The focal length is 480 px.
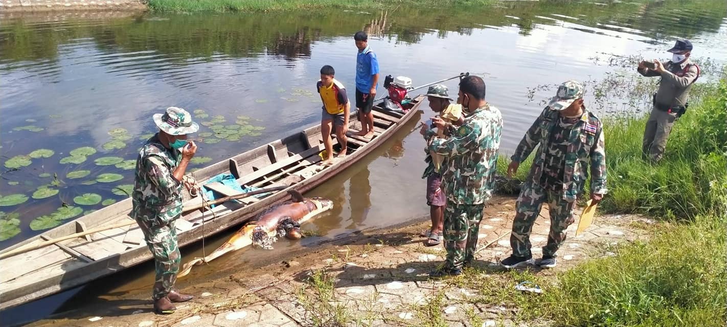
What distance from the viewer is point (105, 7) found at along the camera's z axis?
891 inches

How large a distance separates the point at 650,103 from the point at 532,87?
319cm

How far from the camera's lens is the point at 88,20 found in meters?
20.5

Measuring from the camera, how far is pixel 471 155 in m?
4.00

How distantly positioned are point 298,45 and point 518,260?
16.3 meters

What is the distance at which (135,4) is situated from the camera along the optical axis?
23250 mm

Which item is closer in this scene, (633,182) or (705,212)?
(705,212)

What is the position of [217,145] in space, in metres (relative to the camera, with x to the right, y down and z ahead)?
(-2.97, -0.37, 9.64)

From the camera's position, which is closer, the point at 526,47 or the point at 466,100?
the point at 466,100

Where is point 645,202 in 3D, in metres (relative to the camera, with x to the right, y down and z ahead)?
(3.45, 0.47, 5.80)

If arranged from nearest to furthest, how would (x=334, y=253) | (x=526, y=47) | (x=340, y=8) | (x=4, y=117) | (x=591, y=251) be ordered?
1. (x=591, y=251)
2. (x=334, y=253)
3. (x=4, y=117)
4. (x=526, y=47)
5. (x=340, y=8)

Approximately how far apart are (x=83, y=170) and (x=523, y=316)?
743 cm

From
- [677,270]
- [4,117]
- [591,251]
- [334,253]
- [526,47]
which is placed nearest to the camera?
[677,270]

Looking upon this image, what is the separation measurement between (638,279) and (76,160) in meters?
8.60

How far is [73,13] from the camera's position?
2152 centimetres

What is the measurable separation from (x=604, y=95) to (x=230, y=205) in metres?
11.6

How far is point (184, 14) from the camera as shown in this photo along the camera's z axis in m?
22.6

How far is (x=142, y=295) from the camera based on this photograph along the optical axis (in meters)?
5.19

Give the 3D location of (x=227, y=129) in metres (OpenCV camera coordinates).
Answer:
(-3.02, -0.76, 10.52)

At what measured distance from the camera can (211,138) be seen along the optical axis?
9930 millimetres

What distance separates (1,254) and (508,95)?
1231cm

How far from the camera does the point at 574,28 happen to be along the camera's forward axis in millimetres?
26172

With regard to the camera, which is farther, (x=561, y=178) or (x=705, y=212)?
(x=705, y=212)
